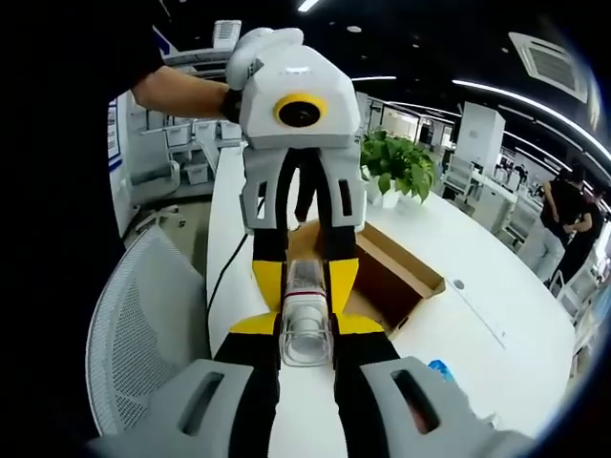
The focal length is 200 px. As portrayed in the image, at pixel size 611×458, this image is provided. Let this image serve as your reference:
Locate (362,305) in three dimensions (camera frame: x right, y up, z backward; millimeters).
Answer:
(110, -158, -364)

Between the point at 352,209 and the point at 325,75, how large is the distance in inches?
3.36

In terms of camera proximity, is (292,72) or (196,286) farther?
(196,286)

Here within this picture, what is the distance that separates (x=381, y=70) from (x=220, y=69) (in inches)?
154.37

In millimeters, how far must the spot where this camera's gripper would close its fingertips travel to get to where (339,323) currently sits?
39

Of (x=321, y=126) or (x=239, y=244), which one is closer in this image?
(x=321, y=126)

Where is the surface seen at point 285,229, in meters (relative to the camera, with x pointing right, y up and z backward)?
(-0.015, -0.003, -0.145)

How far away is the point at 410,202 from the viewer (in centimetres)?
83.8

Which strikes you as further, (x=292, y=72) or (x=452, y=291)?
(x=452, y=291)

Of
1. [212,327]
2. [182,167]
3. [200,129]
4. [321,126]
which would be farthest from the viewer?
[182,167]

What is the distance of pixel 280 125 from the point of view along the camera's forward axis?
0.351 feet

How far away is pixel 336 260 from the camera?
0.423 ft

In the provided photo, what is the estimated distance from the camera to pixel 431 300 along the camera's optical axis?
0.375 metres

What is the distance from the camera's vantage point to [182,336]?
0.236 m

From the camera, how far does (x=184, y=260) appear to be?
0.340 m

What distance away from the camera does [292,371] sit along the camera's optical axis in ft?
0.809

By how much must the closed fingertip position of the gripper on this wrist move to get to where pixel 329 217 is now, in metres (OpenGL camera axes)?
(0.004, 0.061, -0.007)

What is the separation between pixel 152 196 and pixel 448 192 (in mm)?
4087

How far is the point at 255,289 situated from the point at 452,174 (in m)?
3.421

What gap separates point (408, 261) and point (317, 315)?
1.397ft

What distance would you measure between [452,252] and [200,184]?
2638 mm

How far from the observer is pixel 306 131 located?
0.367 feet

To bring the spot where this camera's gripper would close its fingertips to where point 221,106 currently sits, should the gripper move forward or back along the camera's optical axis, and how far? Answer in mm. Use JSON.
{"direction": "forward", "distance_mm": 70}

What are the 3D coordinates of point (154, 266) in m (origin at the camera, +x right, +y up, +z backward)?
(-0.240, -0.065, -0.247)

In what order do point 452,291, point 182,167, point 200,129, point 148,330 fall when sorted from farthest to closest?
point 182,167 → point 200,129 → point 452,291 → point 148,330

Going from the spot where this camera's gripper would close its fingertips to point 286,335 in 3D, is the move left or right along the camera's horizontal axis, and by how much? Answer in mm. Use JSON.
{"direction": "left", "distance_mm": 21}

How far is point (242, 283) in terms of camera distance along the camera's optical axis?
38.7 cm
